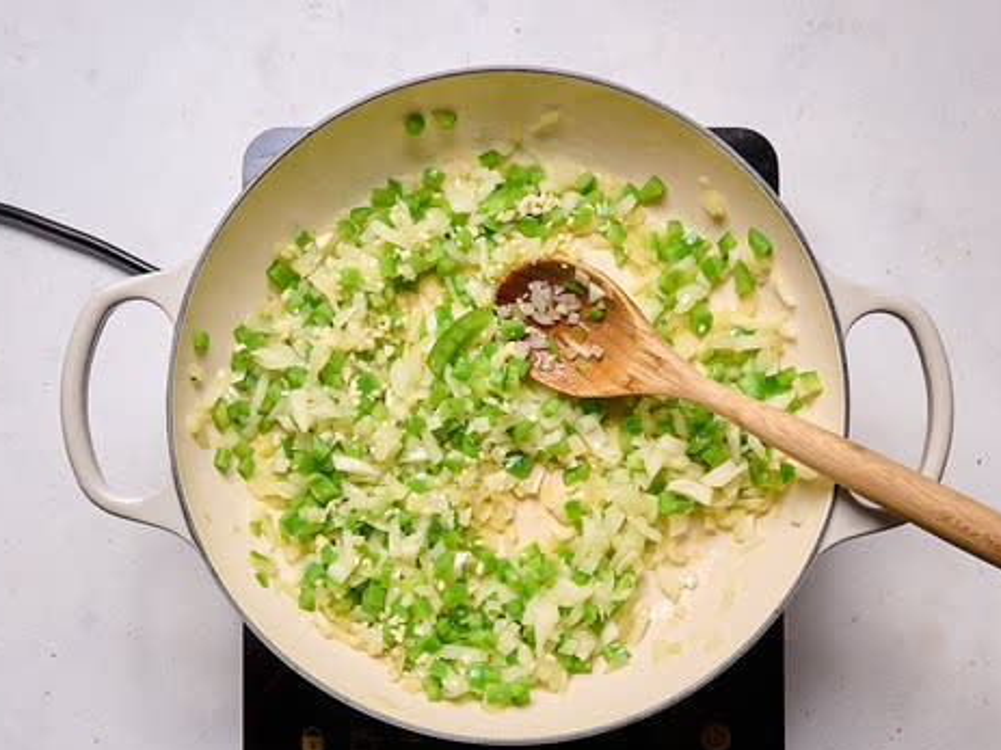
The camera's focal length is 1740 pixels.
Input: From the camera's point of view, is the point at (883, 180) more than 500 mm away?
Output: Yes
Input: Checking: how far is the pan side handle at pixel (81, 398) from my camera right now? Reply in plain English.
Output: The distance from the camera to the pan side handle at pixel (81, 398) comes out to 778 mm.
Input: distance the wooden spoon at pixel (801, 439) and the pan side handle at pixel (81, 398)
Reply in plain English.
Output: The estimated distance from the pan side handle at pixel (81, 398) to the wooden spoon at pixel (801, 439) is 320 mm.
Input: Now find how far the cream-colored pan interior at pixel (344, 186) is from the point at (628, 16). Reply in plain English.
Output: The segment joining the point at (628, 16) and the cream-colored pan interior at pixel (344, 186) has a length of 197 mm.
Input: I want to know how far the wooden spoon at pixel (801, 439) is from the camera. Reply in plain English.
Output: The range from the camera to the wooden spoon at pixel (801, 439) is 767 mm.
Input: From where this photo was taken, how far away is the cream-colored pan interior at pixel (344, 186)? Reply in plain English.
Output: The range from the camera to the cream-colored pan interior at pixel (344, 186) is 848 mm.
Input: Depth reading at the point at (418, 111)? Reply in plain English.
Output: The photo places the point at (418, 111) at a depth of 836 mm.
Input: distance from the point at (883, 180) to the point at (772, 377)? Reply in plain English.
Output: A string stretched from the point at (883, 180) to the point at (772, 377) would measure 171 mm.
